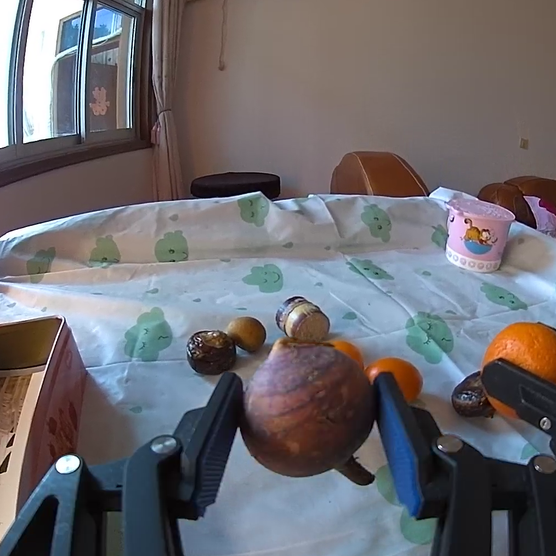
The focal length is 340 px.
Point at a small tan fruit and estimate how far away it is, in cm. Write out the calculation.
Pixel: (247, 332)
Edges: (231, 322), (263, 344)
Apparent span = sqrt((263 - 231)^2 + (344 - 322)^2) = 39 px
Actual span: about 2.9 cm
Depth = focal length * actual span / apparent span = 340 * 2.9 / 39 = 25.3 cm
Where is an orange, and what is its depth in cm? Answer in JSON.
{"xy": [531, 356], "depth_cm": 11.7}
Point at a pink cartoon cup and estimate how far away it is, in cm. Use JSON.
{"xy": [478, 241], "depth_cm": 39.8}
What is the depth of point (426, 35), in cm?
185.1
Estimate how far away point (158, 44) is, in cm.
159.3
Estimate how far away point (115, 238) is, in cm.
37.3
